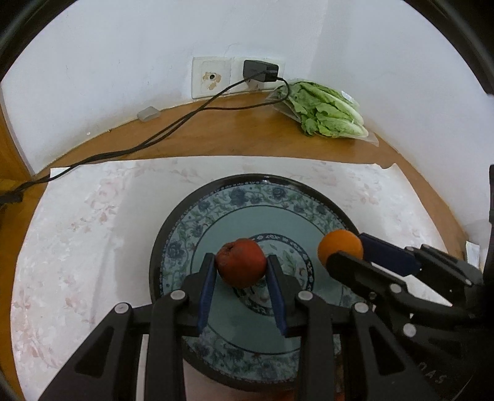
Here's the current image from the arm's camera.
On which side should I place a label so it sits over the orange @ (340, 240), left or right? right
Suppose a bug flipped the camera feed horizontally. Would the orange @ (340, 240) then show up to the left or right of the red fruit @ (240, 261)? left
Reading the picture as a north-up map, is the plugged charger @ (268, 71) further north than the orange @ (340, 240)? yes
